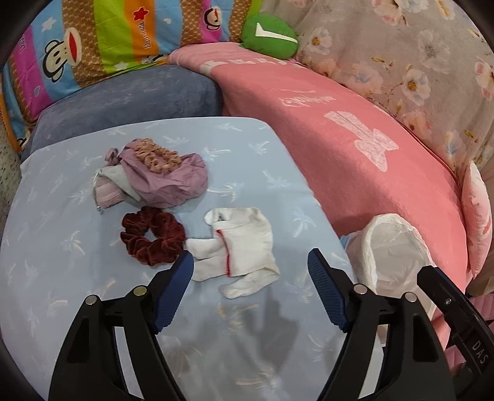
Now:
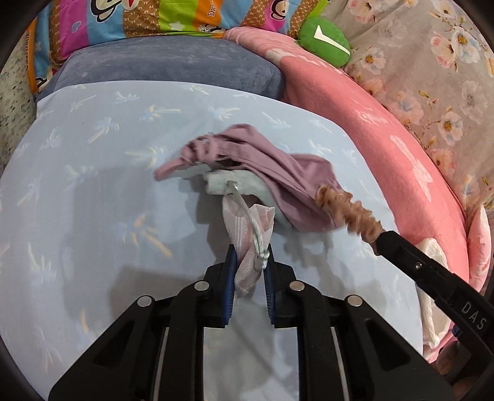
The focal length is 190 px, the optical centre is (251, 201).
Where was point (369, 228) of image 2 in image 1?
moved
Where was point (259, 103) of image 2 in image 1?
[166, 127]
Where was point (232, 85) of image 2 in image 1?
[166, 111]
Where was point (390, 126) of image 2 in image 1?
[336, 103]
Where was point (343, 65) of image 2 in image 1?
[293, 54]
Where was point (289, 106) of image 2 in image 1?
[202, 119]
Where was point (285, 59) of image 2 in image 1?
[213, 70]
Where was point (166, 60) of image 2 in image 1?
[106, 107]
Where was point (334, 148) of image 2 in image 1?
[237, 146]
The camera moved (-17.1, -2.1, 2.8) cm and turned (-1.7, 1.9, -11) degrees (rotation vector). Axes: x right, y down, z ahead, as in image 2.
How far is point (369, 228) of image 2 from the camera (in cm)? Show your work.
Same point in image 1: it moved, so can't triangulate
Depth by eye ≈ 11.4 cm
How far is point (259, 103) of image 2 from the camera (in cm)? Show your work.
Same point in image 1: (166, 127)
Lens distortion: too large to triangulate
Depth by eye ≈ 31.0 cm
